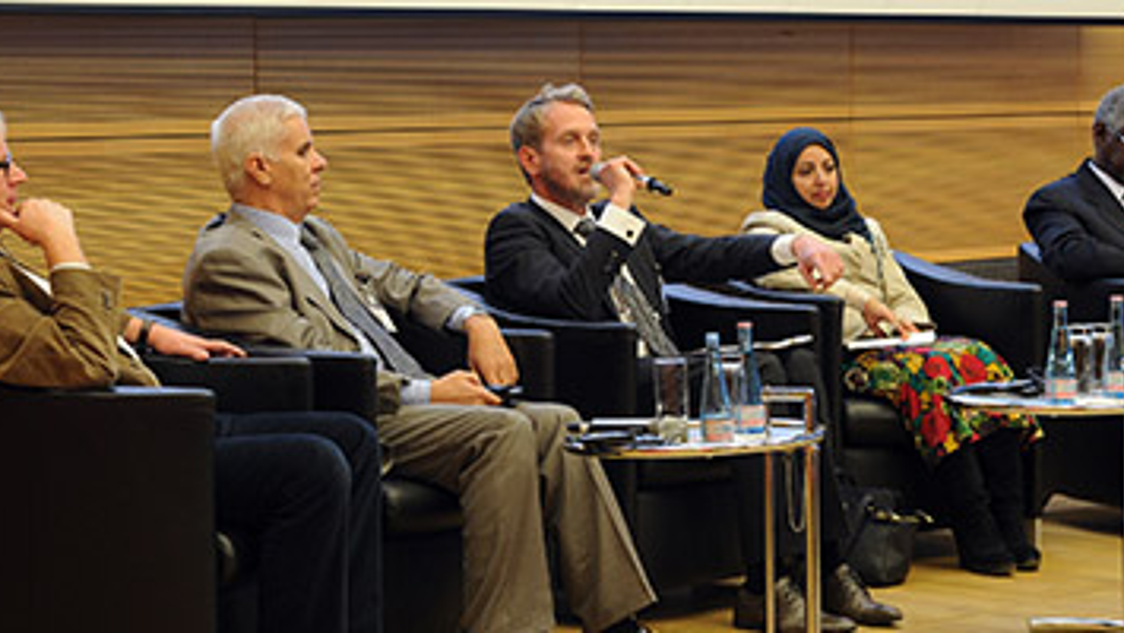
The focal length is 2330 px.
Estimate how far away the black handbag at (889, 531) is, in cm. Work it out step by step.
Edges: (886, 488), (886, 587)
Actual span ≈ 25.4 cm
Span in the image = 587 - 488 = 99 px
Depth = focal length × actual span / span in the image = 2330 × 25.4 / 99 = 597.8 cm
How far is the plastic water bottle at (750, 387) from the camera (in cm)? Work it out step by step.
Edges: (748, 321), (753, 439)
Actual span ≈ 22.9 cm
Span in the image = √((753 - 748)² + (439 - 321)²) = 118 px
Depth = focal length × actual span / span in the image = 2330 × 22.9 / 118 = 452.2 cm
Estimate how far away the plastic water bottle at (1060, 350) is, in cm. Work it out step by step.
Edges: (1054, 301), (1065, 401)
Actual span ≈ 22.3 cm
Span in the image = √((1065 - 1054)² + (401 - 301)²) = 101 px
Depth = focal length × actual span / span in the image = 2330 × 22.3 / 101 = 514.4 cm
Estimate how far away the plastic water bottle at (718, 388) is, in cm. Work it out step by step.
Edges: (716, 334), (716, 443)
Actual span ≈ 20.8 cm
Span in the image = 443 - 334 = 109 px
Depth = focal length × actual span / span in the image = 2330 × 20.8 / 109 = 444.6 cm
